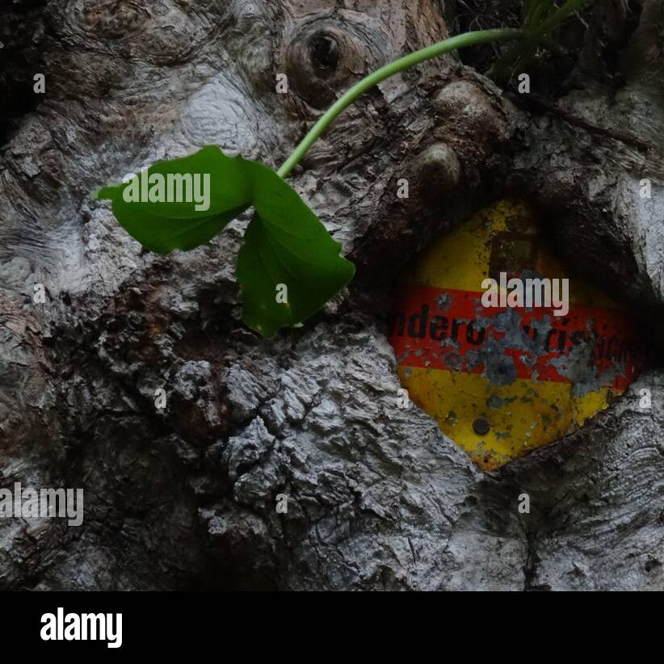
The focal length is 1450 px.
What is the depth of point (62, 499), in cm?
76.2
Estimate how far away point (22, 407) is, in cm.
74.7
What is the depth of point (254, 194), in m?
0.672
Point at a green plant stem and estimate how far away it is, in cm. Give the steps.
Pixel: (387, 74)
Edge pixels: (277, 170), (514, 28)
Span in the image = sqrt((514 - 277)^2 + (170 - 28)^2) = 276 px
Actual span ≈ 14.0 cm
Depth = focal length * actual span / span in the image = 1450 * 14.0 / 276 = 73.6 cm
